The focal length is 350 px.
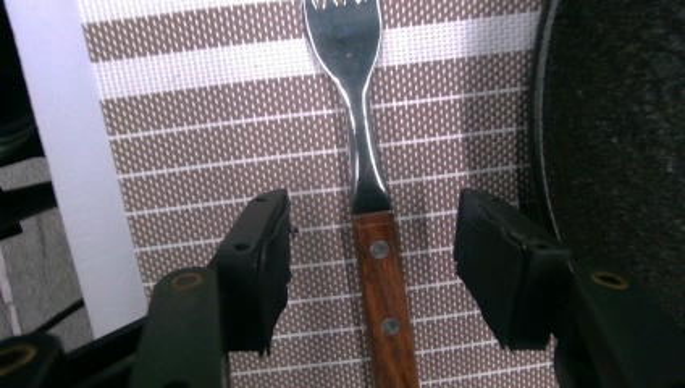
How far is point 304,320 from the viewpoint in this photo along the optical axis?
0.417 ft

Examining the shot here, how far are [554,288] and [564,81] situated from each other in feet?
0.197

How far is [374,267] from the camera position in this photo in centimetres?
11.1

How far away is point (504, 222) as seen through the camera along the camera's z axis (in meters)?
0.076

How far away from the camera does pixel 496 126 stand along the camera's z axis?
116 millimetres

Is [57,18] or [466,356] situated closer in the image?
[57,18]

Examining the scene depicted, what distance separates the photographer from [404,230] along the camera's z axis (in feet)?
0.396

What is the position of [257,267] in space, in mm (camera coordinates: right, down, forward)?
(-16, 14, 68)

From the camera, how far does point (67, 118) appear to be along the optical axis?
0.111 m

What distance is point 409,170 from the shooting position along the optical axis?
0.117 meters

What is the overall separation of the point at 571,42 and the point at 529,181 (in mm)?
45

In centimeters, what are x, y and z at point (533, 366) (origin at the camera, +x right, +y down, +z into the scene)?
(7.2, 6.5, 13.1)

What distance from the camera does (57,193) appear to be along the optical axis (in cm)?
11.6

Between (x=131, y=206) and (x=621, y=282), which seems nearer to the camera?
(x=621, y=282)

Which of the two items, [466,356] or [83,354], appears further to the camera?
[466,356]

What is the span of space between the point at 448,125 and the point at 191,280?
89 millimetres

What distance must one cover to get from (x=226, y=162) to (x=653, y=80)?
0.133m
